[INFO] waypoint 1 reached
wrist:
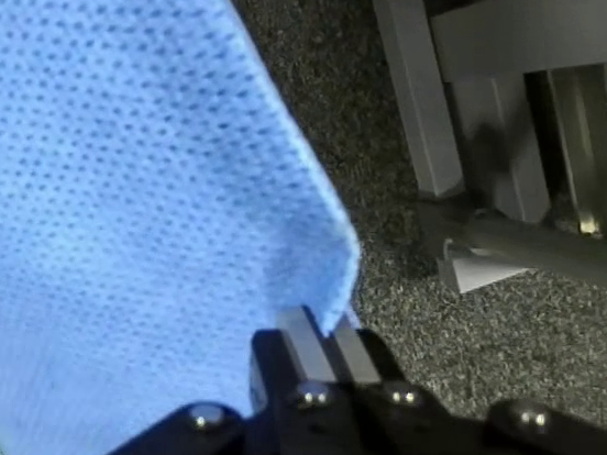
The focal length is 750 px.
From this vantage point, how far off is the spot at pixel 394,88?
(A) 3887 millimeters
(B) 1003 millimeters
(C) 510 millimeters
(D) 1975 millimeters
(B)
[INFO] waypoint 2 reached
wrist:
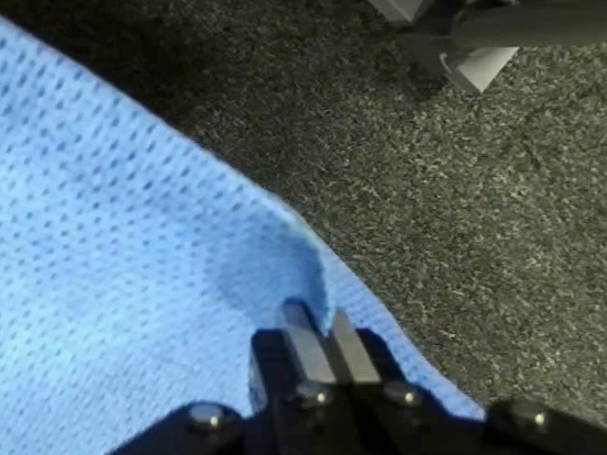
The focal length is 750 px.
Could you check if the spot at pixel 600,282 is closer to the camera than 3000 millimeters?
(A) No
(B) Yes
(B)
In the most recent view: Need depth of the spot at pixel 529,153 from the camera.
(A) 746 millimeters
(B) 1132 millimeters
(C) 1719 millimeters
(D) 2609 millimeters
(B)
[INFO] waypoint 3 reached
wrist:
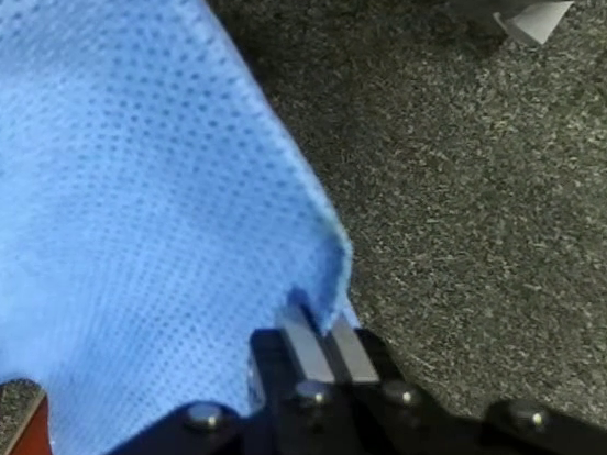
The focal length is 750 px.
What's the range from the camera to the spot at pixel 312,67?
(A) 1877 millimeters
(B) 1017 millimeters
(B)
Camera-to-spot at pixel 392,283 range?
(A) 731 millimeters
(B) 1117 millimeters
(B)
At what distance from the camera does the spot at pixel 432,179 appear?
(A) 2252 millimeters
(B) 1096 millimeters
(B)
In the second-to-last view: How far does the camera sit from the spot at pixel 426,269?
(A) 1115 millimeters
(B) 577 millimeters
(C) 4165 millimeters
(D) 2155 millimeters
(A)
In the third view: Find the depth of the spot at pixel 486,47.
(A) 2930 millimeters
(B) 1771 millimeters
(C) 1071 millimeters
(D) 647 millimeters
(C)
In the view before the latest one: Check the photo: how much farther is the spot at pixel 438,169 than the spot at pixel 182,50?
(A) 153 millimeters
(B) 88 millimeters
(A)
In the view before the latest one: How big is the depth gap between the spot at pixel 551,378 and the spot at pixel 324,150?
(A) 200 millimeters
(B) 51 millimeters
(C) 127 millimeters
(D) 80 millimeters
(A)
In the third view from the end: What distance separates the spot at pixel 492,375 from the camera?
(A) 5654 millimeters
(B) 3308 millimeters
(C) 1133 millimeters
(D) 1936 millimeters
(C)
